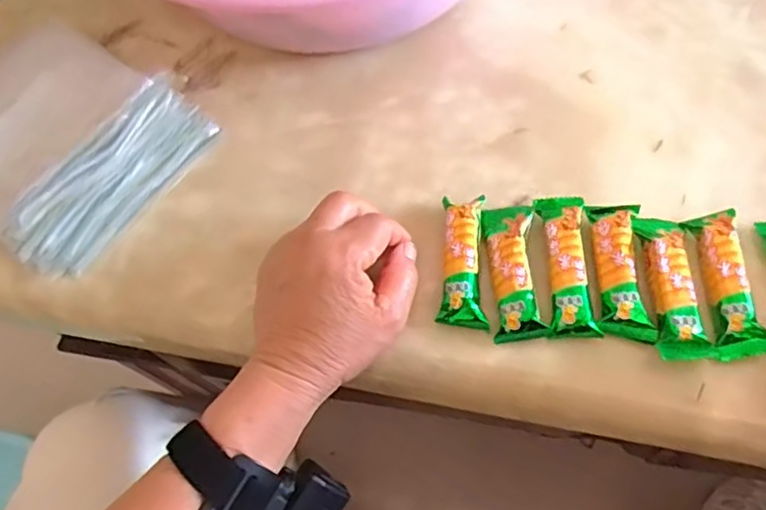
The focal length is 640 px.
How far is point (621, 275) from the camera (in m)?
0.370
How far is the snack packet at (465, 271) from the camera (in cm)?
39.0
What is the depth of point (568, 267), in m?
0.374
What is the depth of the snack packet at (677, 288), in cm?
37.3
